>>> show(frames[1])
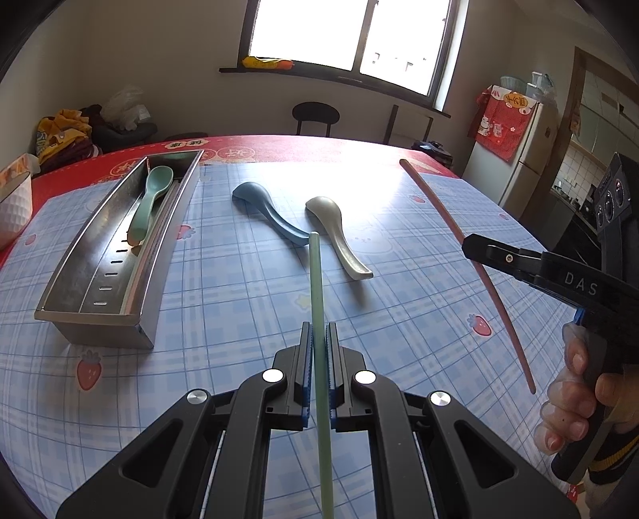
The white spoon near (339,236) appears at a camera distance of 0.241 m.
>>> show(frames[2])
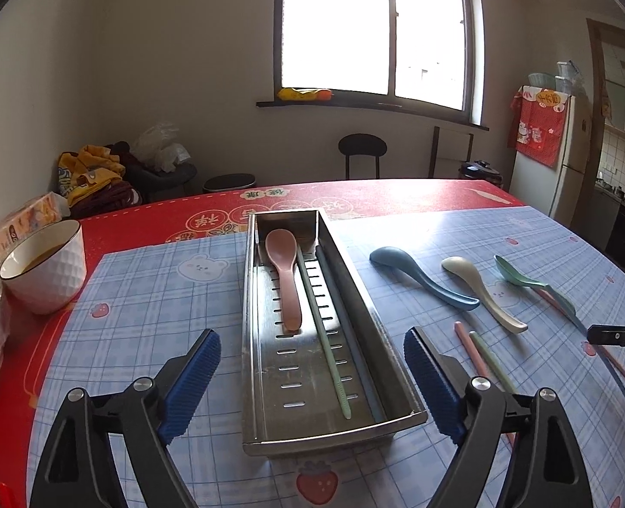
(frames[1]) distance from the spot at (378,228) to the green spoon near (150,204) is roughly 0.254 m
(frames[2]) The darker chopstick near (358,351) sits 0.200 m from the camera.
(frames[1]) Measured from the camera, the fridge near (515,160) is 1.170 m away.
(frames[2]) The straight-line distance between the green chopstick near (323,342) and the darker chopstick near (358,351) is 0.029 m.
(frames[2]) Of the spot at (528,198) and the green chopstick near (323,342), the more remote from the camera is the spot at (528,198).
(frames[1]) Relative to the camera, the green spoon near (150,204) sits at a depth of 0.203 m.
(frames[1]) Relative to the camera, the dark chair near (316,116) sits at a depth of 1.098 m.
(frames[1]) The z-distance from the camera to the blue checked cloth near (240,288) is 0.181 m.
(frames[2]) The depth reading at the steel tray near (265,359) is 0.193 m.
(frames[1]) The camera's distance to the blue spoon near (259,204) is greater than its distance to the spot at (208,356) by 0.121 m.
